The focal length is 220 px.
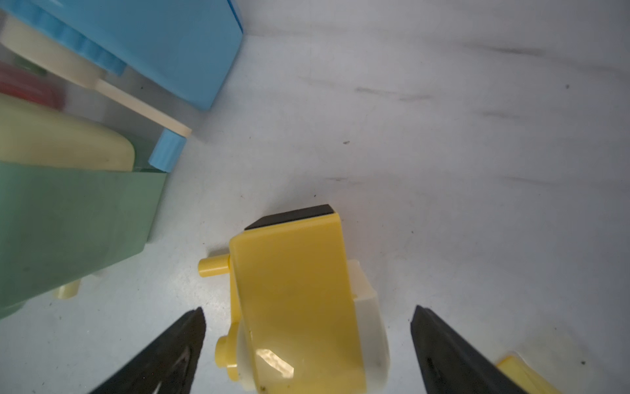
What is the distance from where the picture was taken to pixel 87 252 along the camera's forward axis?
102mm

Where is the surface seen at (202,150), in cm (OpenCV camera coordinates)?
(-6.4, -2.7, 13.8)

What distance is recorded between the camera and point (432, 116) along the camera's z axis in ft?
0.440

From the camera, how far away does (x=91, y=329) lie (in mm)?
146

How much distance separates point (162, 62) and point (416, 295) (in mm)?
176

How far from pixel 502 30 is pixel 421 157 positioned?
83 millimetres

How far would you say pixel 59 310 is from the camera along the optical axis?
145 mm

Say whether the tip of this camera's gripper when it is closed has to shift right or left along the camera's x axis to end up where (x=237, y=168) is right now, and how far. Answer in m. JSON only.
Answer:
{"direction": "left", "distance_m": 0.044}

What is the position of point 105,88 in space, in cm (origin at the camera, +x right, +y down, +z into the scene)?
(-7.9, -4.0, 8.7)

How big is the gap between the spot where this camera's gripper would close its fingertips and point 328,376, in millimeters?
24

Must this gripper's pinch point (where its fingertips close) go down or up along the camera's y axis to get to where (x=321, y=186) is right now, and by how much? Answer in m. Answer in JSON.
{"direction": "up", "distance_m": 0.056}

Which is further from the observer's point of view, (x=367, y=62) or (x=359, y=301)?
(x=367, y=62)

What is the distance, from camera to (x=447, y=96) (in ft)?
0.438

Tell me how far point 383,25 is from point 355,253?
130 mm

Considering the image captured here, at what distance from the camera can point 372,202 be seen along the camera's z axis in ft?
0.451

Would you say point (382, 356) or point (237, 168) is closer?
point (382, 356)

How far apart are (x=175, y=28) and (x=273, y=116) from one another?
61 mm

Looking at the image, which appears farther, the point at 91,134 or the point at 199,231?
the point at 199,231

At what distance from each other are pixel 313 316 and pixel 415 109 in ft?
0.402

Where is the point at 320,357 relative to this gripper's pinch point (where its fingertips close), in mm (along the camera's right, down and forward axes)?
(6, 14, 0)

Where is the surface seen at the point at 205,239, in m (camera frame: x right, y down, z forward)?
(-0.064, 0.025, 0.141)

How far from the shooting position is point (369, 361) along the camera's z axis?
9.5 centimetres

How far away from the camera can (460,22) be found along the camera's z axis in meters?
0.131

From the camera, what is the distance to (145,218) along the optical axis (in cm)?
13.1

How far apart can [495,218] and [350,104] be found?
111 millimetres
